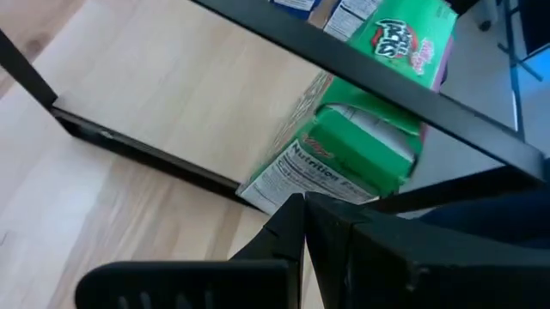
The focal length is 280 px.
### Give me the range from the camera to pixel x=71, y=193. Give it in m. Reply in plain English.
About 0.198 m from the camera.

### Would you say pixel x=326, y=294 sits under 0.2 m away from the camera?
yes

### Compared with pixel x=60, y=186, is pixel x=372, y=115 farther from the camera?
no

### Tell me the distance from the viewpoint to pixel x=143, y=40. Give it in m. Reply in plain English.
Estimated at 0.206 m.

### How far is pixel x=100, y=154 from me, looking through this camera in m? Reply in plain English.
Somewhere near 0.212 m.

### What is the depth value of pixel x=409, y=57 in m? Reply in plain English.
Maybe 0.101 m.

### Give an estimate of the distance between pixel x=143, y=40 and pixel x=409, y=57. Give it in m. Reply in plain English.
~0.189 m

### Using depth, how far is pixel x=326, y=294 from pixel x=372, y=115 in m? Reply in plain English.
~0.057 m

